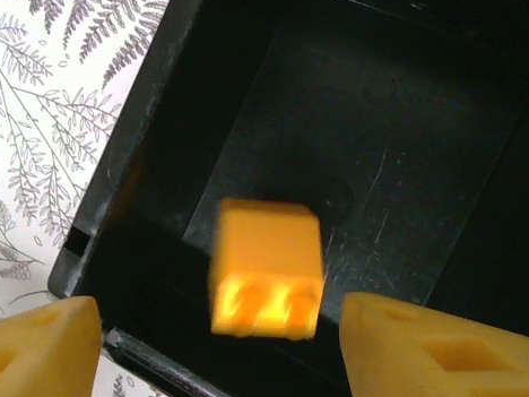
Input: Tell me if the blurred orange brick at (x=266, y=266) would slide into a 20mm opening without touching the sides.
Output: No
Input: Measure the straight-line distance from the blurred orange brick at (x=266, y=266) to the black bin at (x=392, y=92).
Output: 89mm
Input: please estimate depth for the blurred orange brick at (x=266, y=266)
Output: 133mm
